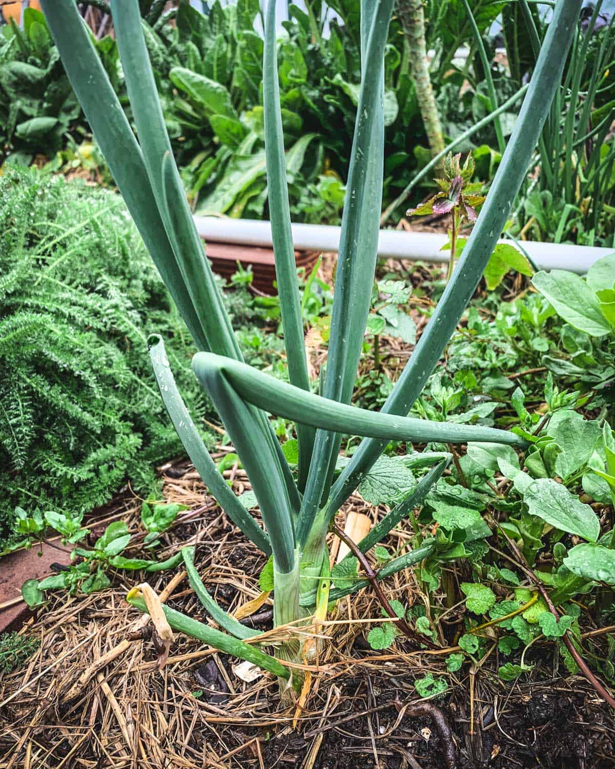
Check whether the white pvc pipe measures more than 0.6 in from side to side. Return JSON.
Answer: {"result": true}
Tell me how far into the scene the vine stem seen at (379, 587) sits, measured from the camera. Use inches. Return JSON.
Answer: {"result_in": 20.1}
In terms of distance to the camera, which is greater: the broad green leaf seen at (561, 509) or the white pvc pipe? Return JSON.
Answer: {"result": "white pvc pipe"}
